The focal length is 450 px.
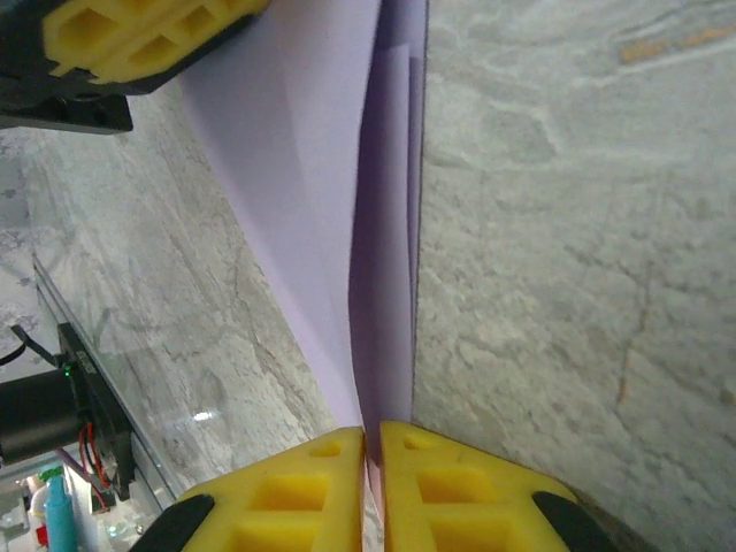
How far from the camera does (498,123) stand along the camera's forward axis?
0.222ft

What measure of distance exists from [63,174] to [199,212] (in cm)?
25.0

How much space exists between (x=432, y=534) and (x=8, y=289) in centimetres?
69.5

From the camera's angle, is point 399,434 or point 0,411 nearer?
point 399,434

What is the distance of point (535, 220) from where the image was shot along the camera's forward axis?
0.216ft

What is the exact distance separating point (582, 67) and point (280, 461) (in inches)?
2.89

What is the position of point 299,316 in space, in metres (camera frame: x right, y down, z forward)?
(-0.018, 0.011, 0.118)

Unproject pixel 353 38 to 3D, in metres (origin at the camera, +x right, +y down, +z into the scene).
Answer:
(-0.003, -0.045, 0.083)

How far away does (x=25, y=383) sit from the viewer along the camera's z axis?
0.339 meters

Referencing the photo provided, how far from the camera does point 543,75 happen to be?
0.062 meters

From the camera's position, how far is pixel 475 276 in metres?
0.075

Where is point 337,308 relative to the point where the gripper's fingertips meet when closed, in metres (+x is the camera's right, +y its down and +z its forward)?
(-0.009, -0.028, 0.011)

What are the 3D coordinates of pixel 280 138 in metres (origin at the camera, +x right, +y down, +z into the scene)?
(-0.022, -0.034, 0.110)

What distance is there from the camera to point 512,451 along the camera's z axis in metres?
0.075

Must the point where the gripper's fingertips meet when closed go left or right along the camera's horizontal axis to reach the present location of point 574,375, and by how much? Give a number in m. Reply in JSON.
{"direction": "right", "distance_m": 0.029}

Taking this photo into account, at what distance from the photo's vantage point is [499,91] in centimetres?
6.7

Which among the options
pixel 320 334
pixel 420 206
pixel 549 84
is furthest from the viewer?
pixel 320 334

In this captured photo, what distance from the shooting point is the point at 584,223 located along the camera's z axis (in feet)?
0.199

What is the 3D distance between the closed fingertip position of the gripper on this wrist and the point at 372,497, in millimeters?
21

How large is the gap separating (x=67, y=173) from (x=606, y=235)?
37.2 centimetres

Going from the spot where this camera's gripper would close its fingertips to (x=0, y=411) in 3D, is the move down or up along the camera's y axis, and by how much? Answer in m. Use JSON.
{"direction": "down", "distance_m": 0.061}

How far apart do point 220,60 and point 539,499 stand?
12.6cm

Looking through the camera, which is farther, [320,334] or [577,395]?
[320,334]

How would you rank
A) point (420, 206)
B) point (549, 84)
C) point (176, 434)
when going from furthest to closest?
1. point (176, 434)
2. point (420, 206)
3. point (549, 84)

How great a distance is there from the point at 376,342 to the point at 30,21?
0.080 metres

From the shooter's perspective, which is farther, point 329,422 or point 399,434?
point 329,422

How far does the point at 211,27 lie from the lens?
0.323ft
